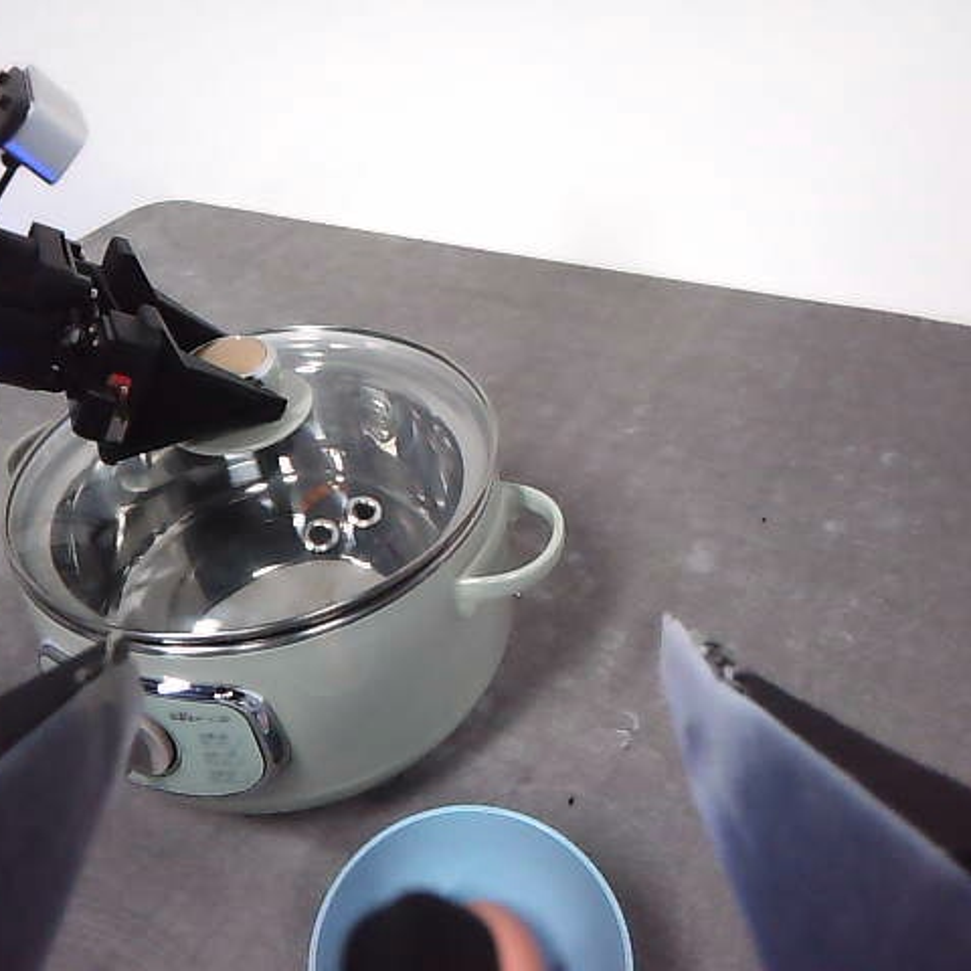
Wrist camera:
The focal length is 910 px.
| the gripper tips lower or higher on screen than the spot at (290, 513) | lower |
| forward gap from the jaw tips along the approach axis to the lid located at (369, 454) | 38.0 centimetres |
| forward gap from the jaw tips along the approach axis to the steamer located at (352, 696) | 21.2 centimetres |
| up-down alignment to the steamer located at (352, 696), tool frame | down 15.2 centimetres |
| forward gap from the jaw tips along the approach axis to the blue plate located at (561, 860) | 17.5 centimetres |
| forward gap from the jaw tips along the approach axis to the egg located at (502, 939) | 16.9 centimetres |
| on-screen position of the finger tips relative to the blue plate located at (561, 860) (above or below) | above |
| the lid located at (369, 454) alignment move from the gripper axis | left 2.1 centimetres / down 10.2 centimetres |
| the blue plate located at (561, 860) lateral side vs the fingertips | right |
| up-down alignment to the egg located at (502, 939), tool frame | down 24.1 centimetres |
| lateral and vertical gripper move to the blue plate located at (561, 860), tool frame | right 6.3 centimetres / down 20.5 centimetres |
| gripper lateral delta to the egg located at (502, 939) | right 4.0 centimetres |
